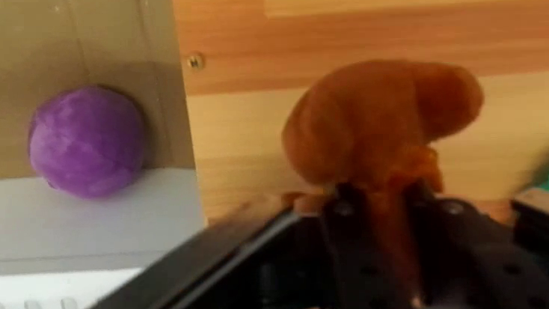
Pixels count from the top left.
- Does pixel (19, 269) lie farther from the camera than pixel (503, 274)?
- yes
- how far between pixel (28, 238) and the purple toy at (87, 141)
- 6.4 centimeters
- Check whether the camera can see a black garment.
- no
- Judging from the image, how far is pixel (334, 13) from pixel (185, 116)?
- 16.0 centimeters
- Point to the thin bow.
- No thin bow in view, so I can't say.
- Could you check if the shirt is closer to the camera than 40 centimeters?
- The camera can't see the shirt from here.
